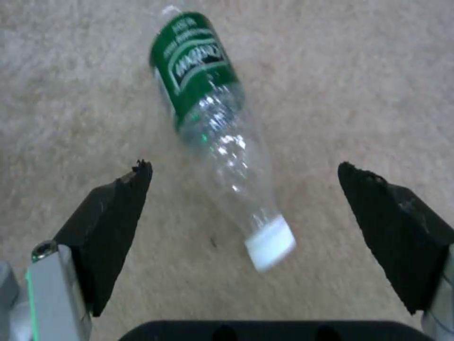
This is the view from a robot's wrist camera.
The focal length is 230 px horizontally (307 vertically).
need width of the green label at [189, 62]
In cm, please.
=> 4.9 cm
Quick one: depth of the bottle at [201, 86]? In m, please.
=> 0.148 m
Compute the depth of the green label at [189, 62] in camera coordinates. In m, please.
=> 0.150 m
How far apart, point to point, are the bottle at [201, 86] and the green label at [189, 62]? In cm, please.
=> 1.5 cm
